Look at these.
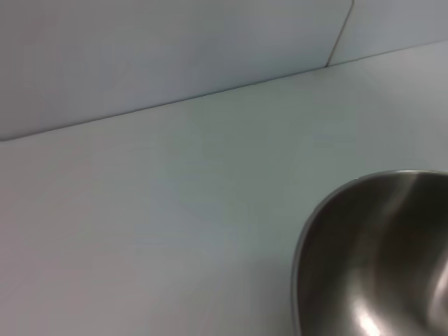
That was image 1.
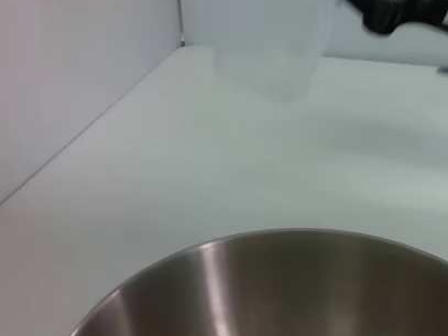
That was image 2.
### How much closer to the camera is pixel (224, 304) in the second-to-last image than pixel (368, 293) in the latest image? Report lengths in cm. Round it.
9

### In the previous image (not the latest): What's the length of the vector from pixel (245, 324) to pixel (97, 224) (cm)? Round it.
13

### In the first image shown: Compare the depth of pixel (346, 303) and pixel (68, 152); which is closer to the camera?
pixel (346, 303)

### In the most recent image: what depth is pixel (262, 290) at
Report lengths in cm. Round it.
38

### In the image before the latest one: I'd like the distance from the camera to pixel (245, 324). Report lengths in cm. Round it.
27

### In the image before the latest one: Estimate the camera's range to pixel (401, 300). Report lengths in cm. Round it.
30

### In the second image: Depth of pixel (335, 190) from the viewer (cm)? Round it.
56

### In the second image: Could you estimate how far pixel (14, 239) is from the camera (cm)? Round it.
52

